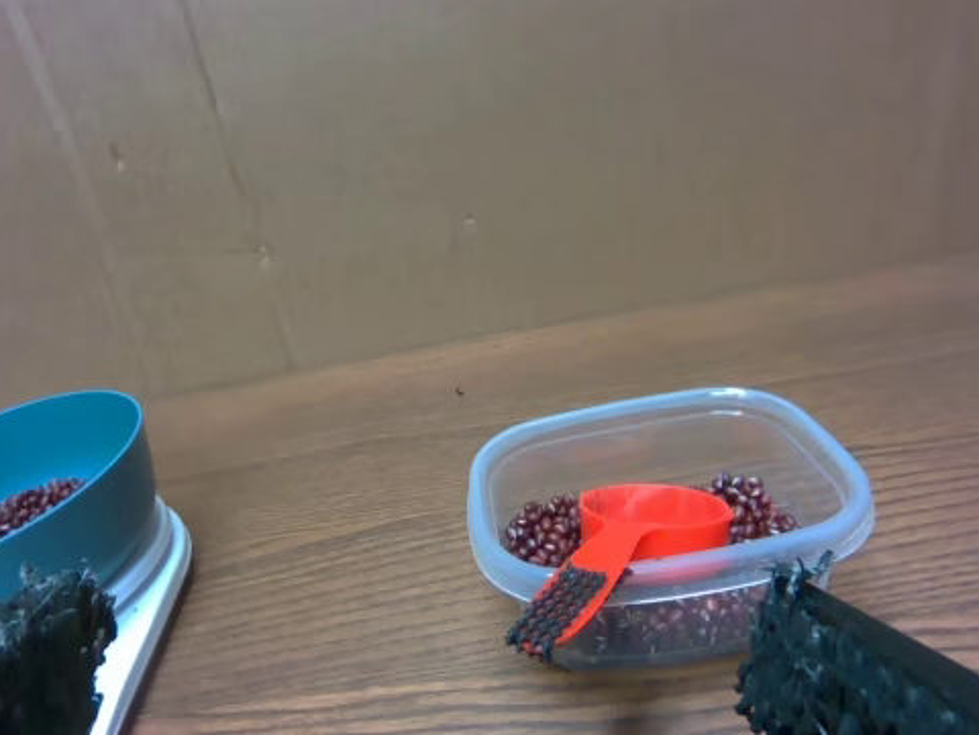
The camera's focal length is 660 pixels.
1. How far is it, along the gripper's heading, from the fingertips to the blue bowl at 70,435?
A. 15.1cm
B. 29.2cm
B
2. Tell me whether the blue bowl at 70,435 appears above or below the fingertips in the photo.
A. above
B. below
A
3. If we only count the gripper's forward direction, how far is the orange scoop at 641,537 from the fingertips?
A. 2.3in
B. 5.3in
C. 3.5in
B
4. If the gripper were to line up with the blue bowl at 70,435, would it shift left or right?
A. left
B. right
A
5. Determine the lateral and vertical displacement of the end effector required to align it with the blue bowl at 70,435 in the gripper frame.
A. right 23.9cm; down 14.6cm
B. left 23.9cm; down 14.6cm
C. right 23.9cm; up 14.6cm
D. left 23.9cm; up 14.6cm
B
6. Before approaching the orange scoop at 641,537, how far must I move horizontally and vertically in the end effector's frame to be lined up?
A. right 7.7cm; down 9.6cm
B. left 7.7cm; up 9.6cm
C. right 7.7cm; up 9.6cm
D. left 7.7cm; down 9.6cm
A
